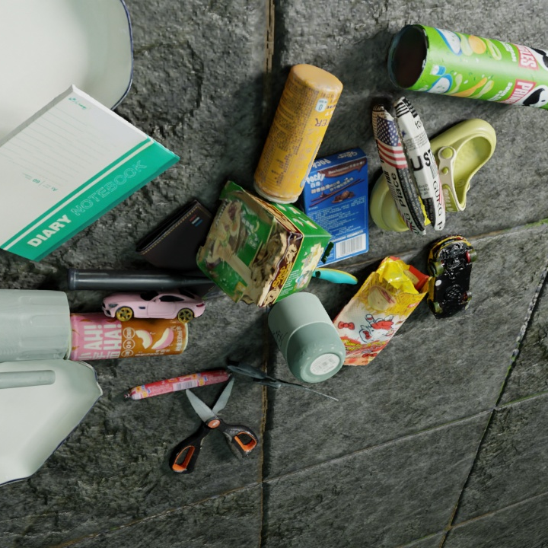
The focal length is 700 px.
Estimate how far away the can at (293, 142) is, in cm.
76.5
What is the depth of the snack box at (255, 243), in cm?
82.4
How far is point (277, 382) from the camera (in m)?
0.99
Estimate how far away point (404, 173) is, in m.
0.78
